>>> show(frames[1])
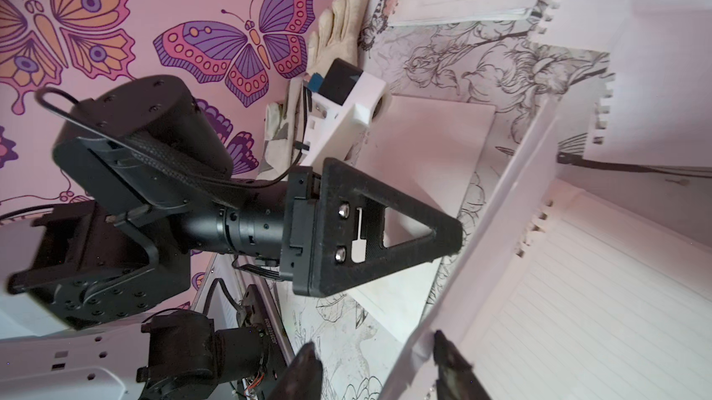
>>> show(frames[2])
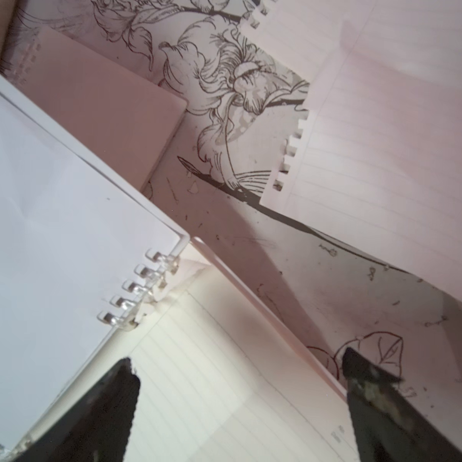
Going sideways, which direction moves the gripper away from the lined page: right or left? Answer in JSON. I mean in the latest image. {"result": "left"}
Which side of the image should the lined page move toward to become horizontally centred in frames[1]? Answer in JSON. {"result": "left"}
